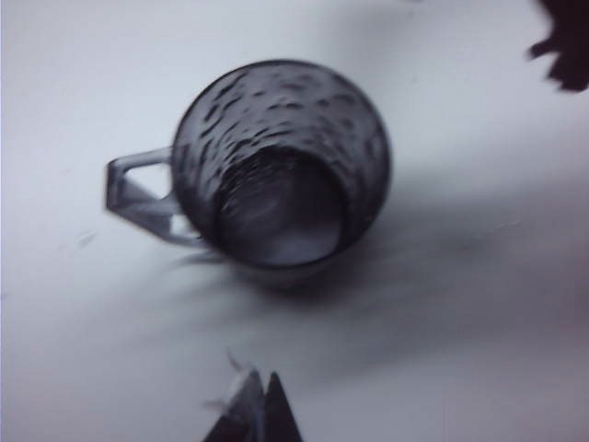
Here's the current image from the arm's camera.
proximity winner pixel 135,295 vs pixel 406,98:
pixel 135,295
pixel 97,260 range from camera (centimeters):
22.7
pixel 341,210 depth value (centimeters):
23.4
